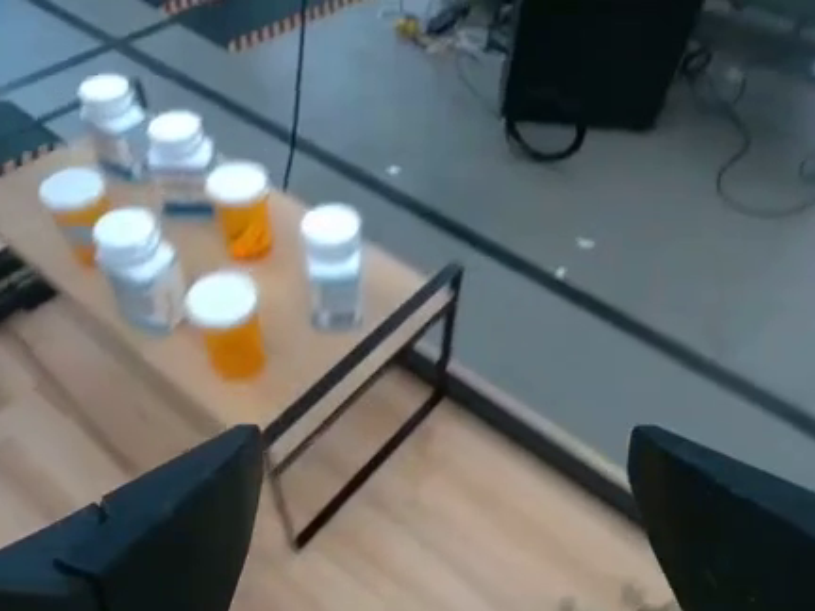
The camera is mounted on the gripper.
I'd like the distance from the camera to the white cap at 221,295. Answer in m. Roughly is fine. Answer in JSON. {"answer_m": 0.39}
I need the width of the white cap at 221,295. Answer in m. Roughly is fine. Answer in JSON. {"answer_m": 0.05}
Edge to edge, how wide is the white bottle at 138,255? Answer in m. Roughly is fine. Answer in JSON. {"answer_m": 0.05}
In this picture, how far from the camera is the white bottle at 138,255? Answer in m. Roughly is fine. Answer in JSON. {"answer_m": 0.40}
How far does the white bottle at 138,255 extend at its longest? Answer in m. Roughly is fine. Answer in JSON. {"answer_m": 0.09}
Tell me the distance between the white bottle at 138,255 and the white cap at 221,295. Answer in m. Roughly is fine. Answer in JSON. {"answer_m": 0.06}
